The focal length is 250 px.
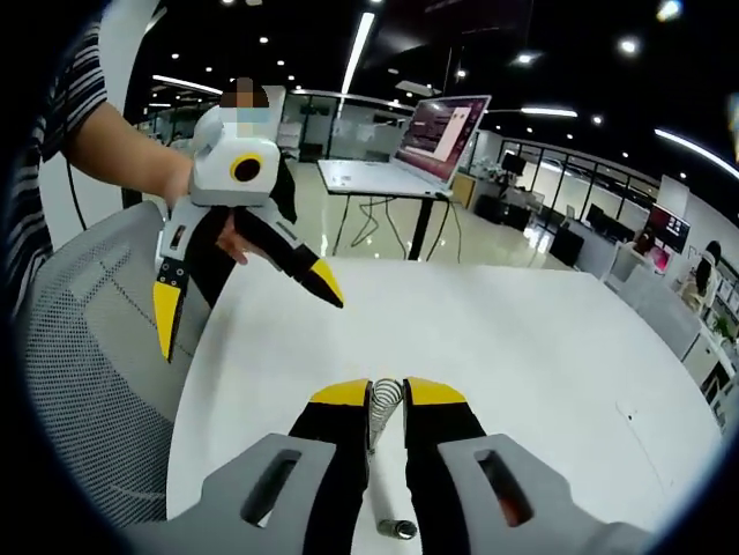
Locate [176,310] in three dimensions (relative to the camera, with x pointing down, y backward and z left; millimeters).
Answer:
(22, -114, 126)

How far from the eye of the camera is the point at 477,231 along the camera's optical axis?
3687 mm

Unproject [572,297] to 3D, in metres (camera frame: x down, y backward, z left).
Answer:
(0.062, -0.522, -0.539)

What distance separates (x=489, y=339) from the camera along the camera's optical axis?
0.337 m

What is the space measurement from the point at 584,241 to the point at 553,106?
255.1 cm

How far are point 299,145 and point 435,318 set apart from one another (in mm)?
5531

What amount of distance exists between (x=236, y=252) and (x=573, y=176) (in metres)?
5.866

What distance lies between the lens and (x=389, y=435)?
192 millimetres

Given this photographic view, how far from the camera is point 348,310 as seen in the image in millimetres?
347

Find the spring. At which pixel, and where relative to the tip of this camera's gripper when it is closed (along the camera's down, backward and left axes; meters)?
[386, 398], offset (0.002, 0.010, 0.000)

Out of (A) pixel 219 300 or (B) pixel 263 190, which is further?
(A) pixel 219 300

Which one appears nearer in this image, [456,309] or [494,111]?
[456,309]

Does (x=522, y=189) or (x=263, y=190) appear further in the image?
(x=522, y=189)

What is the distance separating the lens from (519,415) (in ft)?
0.712

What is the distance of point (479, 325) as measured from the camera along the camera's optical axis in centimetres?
36.4

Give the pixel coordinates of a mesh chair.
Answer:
(82, 348)

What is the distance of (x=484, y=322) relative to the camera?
373 mm

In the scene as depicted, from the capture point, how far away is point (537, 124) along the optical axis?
12.732ft

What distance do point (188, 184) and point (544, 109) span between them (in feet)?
16.878
